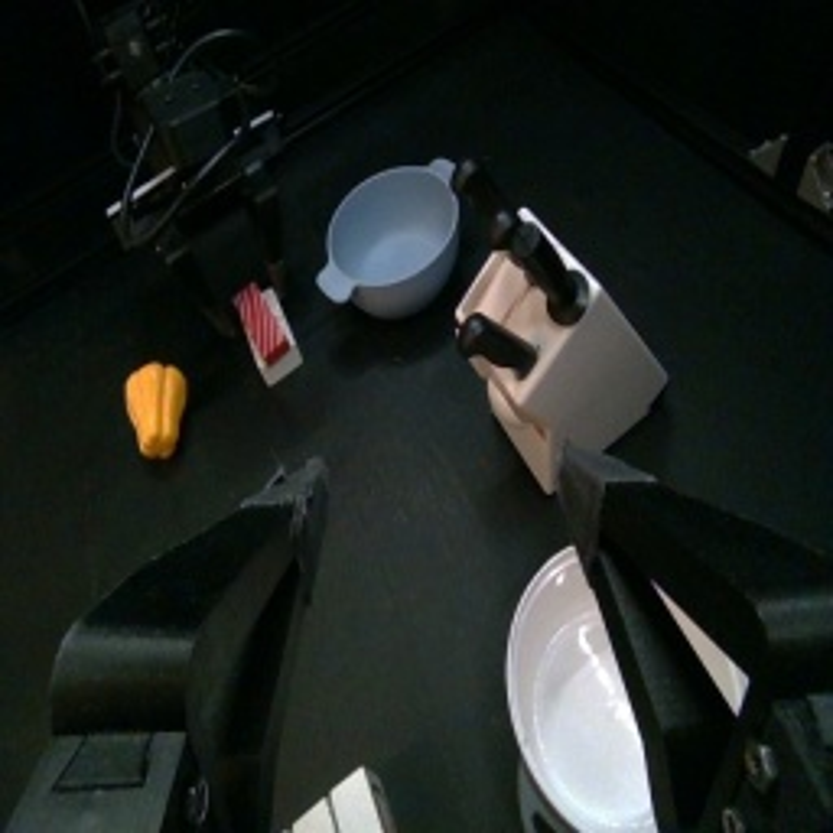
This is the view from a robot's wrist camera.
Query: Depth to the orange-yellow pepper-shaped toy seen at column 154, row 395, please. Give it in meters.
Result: 0.429 m
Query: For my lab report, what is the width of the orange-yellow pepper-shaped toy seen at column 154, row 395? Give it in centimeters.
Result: 4.3 cm
